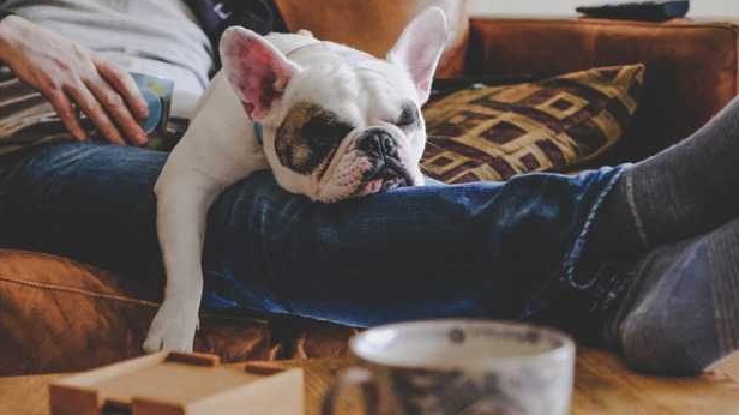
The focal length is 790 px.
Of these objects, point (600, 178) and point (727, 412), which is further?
point (600, 178)

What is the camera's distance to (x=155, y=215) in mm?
1019

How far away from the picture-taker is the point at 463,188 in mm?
790

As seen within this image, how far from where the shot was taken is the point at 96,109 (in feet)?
3.84

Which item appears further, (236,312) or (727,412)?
(236,312)

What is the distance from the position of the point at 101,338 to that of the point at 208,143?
301 mm

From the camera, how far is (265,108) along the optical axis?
3.70 feet

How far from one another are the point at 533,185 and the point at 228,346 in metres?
0.49

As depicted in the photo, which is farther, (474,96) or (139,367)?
(474,96)

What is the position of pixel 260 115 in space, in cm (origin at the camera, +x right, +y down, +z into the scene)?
(-15, -13, 112)

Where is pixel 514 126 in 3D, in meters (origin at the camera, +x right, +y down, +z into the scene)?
(0.25, -0.14, 1.34)

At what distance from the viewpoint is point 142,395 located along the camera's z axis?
0.51 m

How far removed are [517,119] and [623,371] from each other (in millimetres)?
785

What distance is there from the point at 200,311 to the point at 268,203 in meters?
0.20

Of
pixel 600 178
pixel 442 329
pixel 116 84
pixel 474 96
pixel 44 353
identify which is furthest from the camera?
pixel 474 96

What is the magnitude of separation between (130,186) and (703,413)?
30.4 inches

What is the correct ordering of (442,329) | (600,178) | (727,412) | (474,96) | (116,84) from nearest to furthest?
1. (442,329)
2. (727,412)
3. (600,178)
4. (116,84)
5. (474,96)

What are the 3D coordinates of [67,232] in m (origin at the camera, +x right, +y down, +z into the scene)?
(-0.41, 0.03, 1.06)

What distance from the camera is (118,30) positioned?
143cm

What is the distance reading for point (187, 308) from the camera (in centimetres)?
96

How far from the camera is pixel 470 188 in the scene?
78 cm

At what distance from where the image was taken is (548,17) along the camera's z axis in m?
1.72

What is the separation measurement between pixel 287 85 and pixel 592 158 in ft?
1.90
